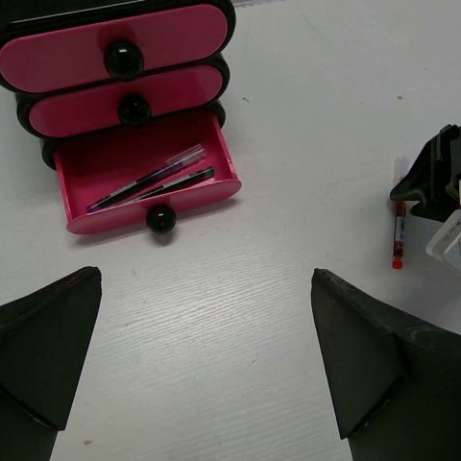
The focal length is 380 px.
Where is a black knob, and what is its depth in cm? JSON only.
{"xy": [123, 57], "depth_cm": 28.1}
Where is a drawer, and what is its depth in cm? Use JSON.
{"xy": [42, 47], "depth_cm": 26.9}
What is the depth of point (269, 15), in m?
0.545
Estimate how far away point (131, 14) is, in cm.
27.2
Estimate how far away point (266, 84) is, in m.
0.490
